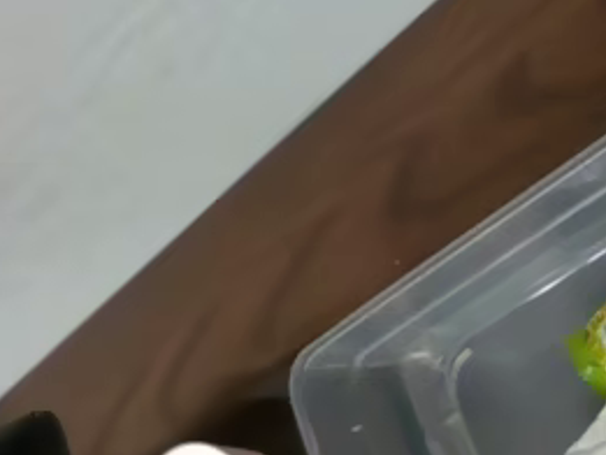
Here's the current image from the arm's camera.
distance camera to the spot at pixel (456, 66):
41.6 centimetres
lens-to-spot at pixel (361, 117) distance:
46.2 centimetres
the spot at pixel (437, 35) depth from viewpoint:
42.6 centimetres
